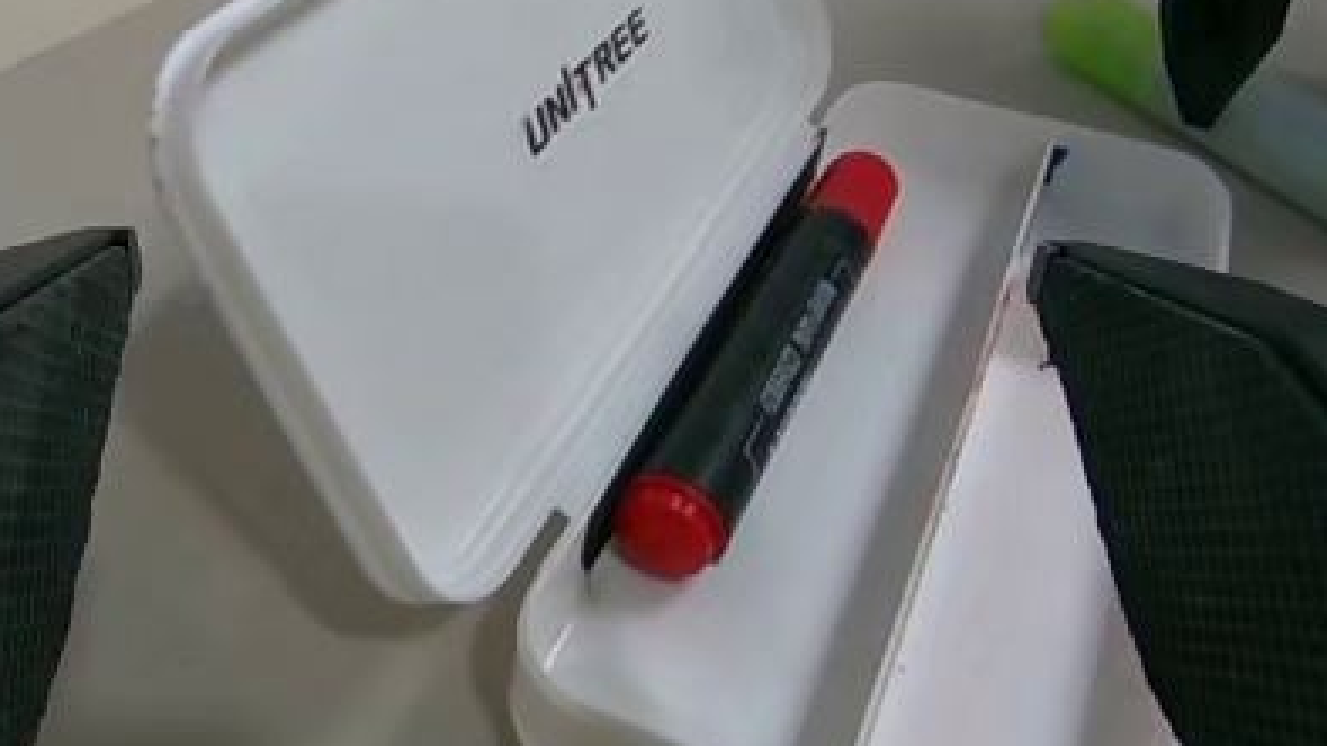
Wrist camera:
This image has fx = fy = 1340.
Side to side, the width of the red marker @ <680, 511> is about 1.4 centimeters.
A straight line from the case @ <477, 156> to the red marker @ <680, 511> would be 5.6 centimeters long.
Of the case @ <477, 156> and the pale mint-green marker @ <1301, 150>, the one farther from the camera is the pale mint-green marker.
